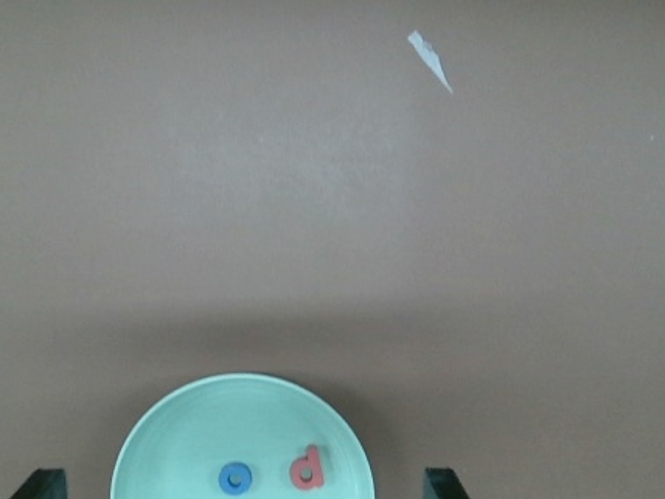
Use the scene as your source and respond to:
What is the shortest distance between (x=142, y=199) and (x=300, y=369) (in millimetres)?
180

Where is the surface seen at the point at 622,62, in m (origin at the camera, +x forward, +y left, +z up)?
(0.484, -0.224, 0.145)

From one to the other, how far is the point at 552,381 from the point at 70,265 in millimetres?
388

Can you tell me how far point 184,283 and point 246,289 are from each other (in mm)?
48

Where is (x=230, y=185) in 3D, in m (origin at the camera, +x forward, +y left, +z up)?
(0.461, 0.079, 0.049)

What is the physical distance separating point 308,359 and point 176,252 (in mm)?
132

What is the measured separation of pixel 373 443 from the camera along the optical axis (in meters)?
0.477

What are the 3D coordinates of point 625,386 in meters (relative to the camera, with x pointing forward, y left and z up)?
(0.493, -0.231, -0.108)

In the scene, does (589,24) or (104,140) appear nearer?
(104,140)

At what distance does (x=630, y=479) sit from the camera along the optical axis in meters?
0.495

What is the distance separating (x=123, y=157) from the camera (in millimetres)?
453

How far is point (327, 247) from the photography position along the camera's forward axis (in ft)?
1.538

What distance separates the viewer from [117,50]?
0.450 metres

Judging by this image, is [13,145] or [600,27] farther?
[600,27]

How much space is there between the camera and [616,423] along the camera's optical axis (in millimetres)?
493

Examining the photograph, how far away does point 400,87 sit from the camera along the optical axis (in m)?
0.470

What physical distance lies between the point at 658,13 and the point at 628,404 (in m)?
0.307

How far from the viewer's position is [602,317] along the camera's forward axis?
0.489 m

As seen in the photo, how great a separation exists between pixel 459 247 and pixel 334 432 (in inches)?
6.76

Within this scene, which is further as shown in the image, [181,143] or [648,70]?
[648,70]

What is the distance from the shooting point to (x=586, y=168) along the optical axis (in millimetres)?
484
